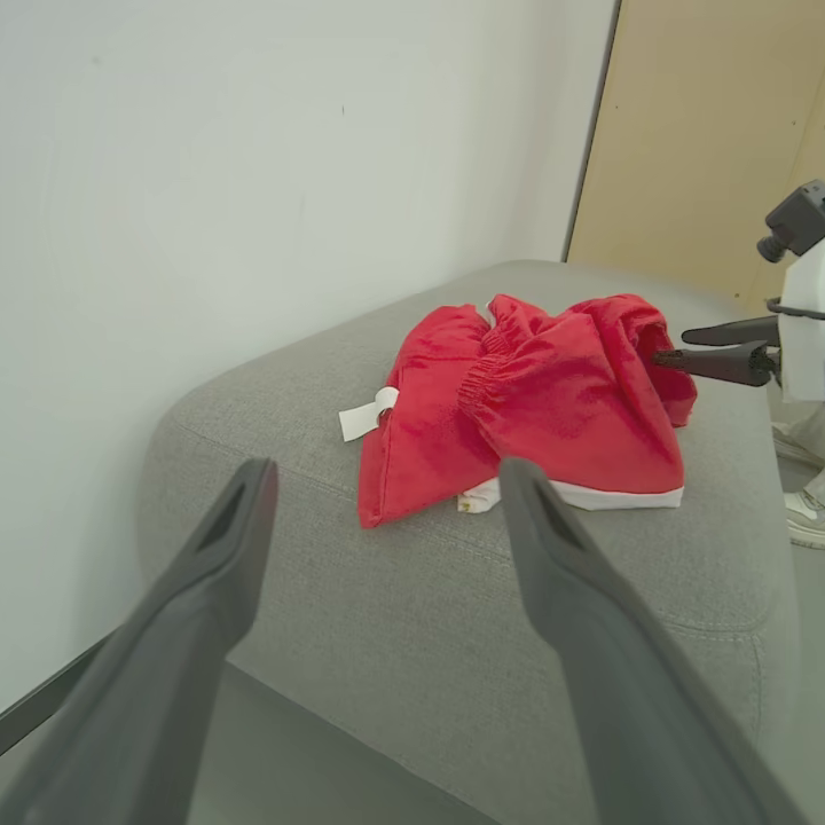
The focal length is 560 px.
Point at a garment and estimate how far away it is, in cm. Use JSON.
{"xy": [540, 387], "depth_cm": 37.4}
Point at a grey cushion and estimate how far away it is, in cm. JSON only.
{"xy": [392, 639], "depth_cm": 39.7}
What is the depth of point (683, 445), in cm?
46.4
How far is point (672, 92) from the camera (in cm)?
144.2
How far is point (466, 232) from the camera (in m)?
1.105
